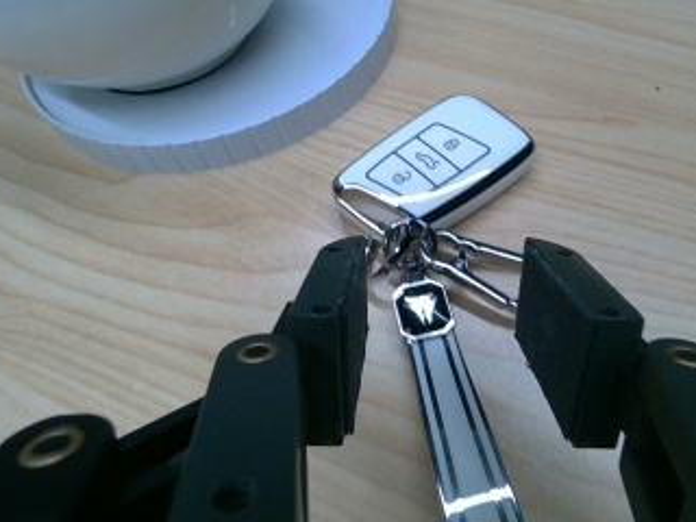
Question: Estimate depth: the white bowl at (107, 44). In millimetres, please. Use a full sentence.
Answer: From the lens, the white bowl at (107, 44) is about 146 millimetres away.

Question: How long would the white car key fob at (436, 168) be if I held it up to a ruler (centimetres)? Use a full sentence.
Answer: At full length, the white car key fob at (436, 168) measures close to 6.4 centimetres.

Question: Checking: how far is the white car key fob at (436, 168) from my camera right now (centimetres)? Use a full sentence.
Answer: The depth of the white car key fob at (436, 168) is 15.7 centimetres.

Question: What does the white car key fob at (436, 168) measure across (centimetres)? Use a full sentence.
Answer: Side to side, the width of the white car key fob at (436, 168) is about 4.0 centimetres.

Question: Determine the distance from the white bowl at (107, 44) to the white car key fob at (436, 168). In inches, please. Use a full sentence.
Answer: In the real scene, the white bowl at (107, 44) and the white car key fob at (436, 168) are separated by 4.3 inches, point to point.

